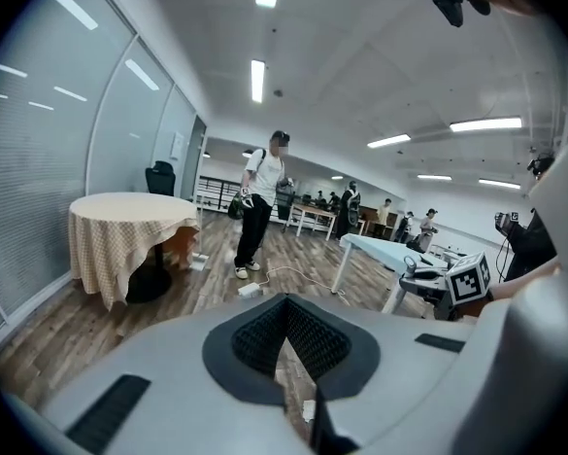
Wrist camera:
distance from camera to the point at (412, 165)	458 centimetres
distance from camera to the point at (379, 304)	155 centimetres
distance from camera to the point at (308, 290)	165 centimetres
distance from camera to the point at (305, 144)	429 centimetres
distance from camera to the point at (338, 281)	163 centimetres
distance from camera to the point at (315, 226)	484 centimetres
